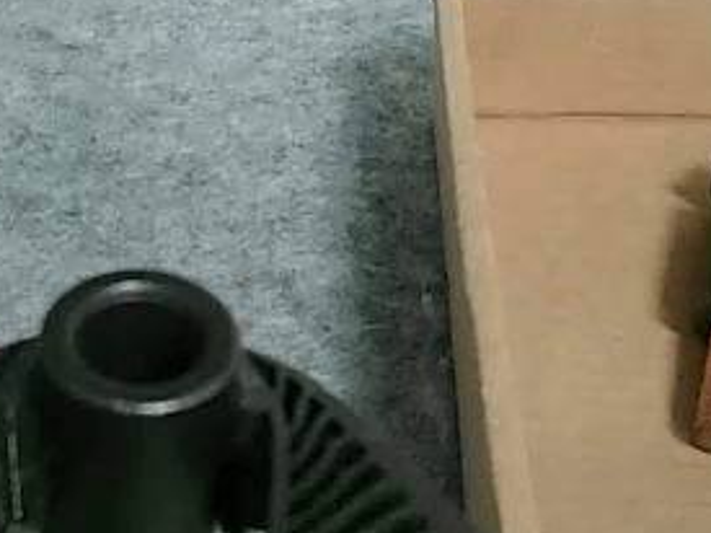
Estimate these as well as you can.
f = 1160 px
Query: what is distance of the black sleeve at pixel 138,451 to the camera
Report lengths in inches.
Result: 4.4 inches
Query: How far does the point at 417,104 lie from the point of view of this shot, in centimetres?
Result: 30.4 centimetres
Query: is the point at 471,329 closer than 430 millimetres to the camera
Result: Yes
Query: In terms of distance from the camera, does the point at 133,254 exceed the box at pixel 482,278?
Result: Yes
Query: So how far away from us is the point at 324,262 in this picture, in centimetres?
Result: 26.6 centimetres
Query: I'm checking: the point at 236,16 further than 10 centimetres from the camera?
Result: Yes
